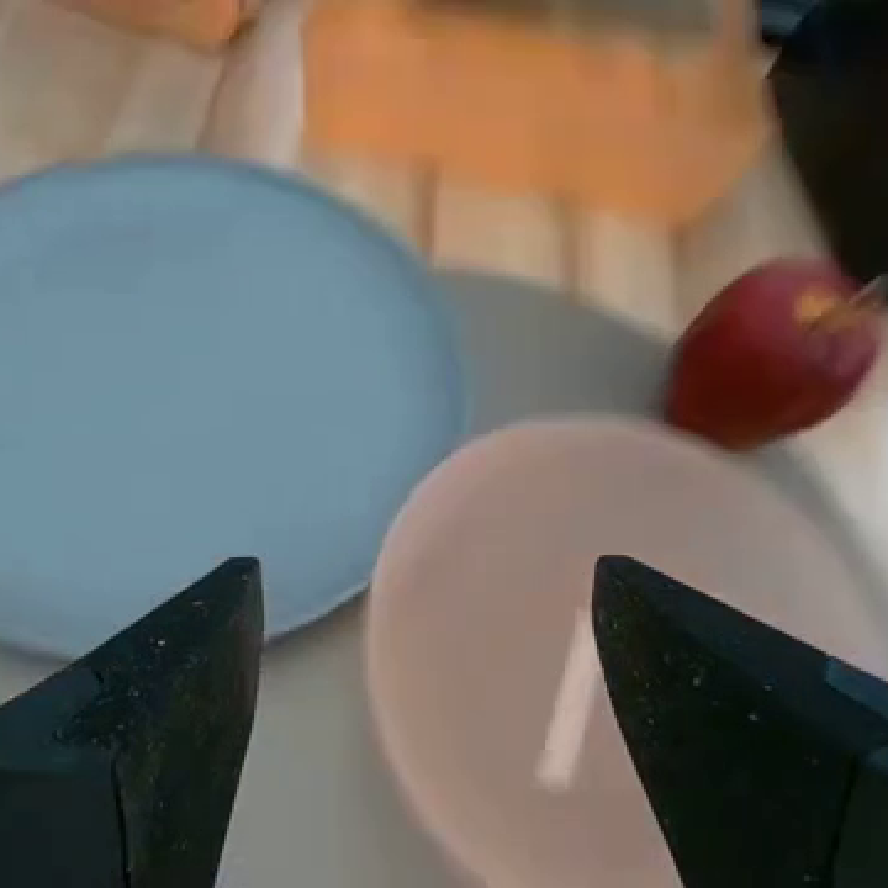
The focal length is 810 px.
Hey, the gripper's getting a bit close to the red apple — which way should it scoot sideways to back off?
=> left
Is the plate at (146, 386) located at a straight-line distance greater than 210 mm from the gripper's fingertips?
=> Yep.
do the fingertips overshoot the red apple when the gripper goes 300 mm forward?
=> Yep.
